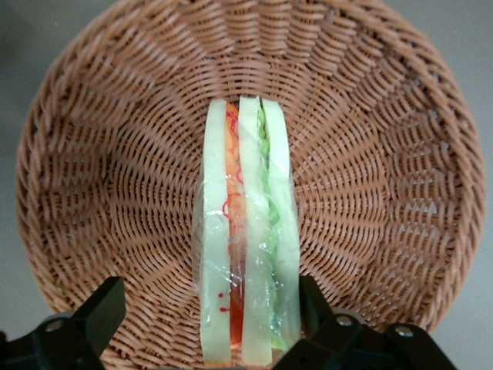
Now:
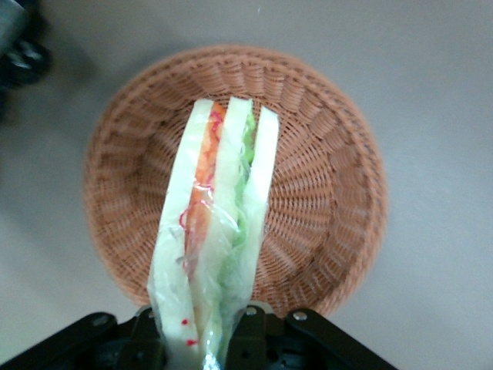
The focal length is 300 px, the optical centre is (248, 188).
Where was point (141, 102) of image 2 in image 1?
[102, 66]
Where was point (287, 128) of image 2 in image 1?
[321, 98]
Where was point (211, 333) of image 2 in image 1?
moved
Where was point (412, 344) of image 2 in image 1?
out of view
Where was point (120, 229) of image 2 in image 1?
[88, 263]
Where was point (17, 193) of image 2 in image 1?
out of view
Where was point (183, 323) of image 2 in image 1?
moved
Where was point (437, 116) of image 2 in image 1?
out of view
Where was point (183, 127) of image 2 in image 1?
[170, 108]
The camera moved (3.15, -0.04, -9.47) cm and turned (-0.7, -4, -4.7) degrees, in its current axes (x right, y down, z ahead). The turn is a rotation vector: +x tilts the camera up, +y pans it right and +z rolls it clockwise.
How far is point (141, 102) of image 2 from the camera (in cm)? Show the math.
Match in image 1: (102, 66)
Lens distortion: small
With the camera's turn undone = (102, 66) rotated by (0.7, 4, 4.7) degrees = (137, 55)
Disparity in y = 55 − 102 = -47 px
Pixels from centre = 55 − 188 = -133 px
Depth = (focal length × move down − pixels from centre × move ahead) ÷ disparity = (300 × (-0.04) − (-133) × (-9.47)) ÷ (-47) = (-12 − 1259.51) ÷ (-47) = -1271.51 ÷ (-47) = 27.1 cm
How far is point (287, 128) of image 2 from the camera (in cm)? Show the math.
Match in image 1: (321, 98)
Lens distortion: small
With the camera's turn undone = (321, 98) rotated by (0.7, 4, 4.7) degrees = (351, 99)
Disparity in x = 351 − 287 = 64 px
Pixels from centre = 351 − 248 = 103 px
Depth = (focal length × move right − pixels from centre × move ahead) ÷ disparity = (300 × 3.15 − 103 × (-9.47)) ÷ 64 = (945 − (-975.41)) ÷ 64 = 1920.41 ÷ 64 = 30.0 cm
